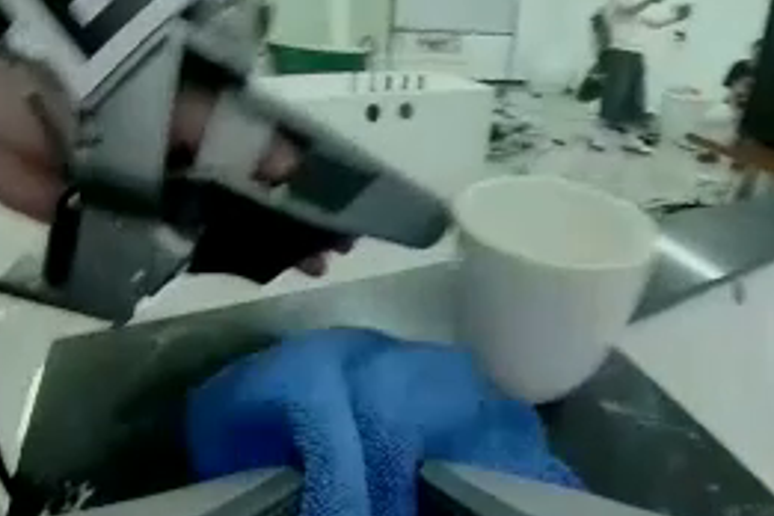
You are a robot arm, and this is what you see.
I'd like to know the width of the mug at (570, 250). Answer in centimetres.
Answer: 6.9 centimetres
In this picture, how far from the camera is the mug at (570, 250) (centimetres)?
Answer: 19.0 centimetres
